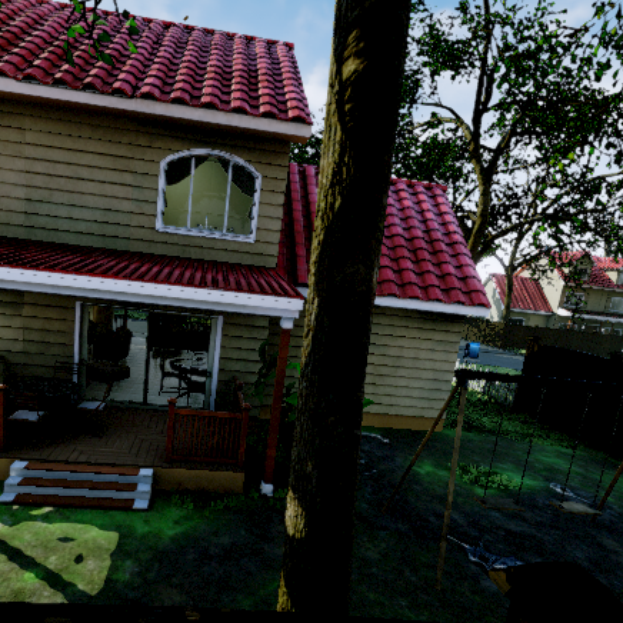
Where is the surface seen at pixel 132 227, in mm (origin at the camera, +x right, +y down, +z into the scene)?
(-3579, -1661, 9011)

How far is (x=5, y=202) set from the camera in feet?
27.7

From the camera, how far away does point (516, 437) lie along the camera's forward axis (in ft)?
40.6

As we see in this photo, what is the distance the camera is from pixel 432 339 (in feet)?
38.8

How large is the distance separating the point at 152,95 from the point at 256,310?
187 inches

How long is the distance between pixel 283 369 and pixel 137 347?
438 inches

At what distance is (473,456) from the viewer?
10.5 meters

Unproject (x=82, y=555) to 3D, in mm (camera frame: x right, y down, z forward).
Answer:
(-2637, 2802, 4714)

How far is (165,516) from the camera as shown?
584 centimetres

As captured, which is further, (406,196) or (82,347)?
(406,196)

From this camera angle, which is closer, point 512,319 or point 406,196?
point 406,196

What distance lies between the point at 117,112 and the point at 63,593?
26.3 feet

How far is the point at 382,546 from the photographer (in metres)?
6.02

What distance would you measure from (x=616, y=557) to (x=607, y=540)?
52 cm

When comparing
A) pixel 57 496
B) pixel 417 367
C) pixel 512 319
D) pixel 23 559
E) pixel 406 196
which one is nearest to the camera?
pixel 23 559

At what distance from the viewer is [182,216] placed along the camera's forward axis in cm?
1209

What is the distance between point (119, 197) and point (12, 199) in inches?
79.4

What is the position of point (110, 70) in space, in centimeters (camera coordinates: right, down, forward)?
(-388, -460, 901)

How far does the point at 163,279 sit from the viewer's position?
20.7 feet

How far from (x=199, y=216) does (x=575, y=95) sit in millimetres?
11508

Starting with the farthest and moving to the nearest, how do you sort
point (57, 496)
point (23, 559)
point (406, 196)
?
point (406, 196) > point (57, 496) > point (23, 559)

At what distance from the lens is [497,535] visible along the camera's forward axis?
22.6 feet

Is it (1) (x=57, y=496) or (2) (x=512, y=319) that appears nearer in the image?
(1) (x=57, y=496)
